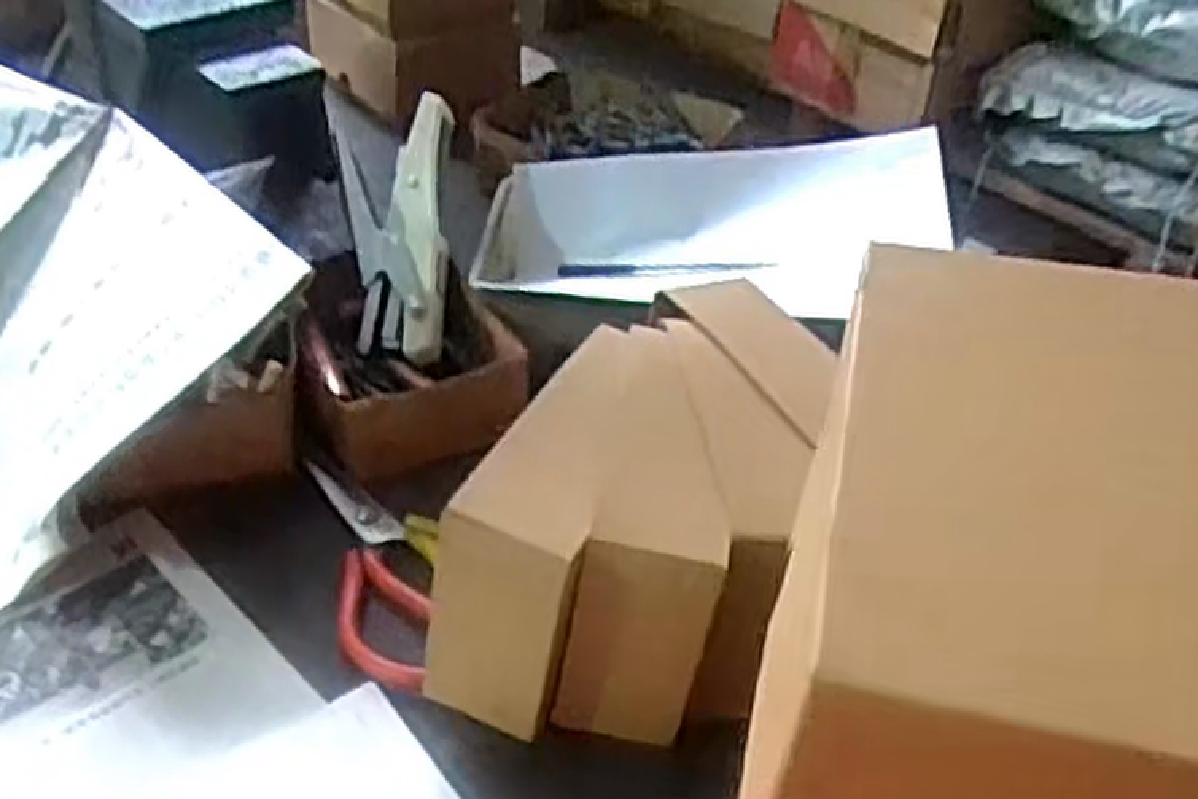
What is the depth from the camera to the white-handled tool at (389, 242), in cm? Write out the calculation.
Opposite edges: (421, 94), (435, 361)
Physical span across the line of sight ≈ 16.3 cm
Span in the image = sqrt((435 - 421)^2 + (361 - 94)^2) = 267 px
Focal length ≈ 1250 px
Distance = focal length * physical span / span in the image = 1250 * 16.3 / 267 = 76.3 cm
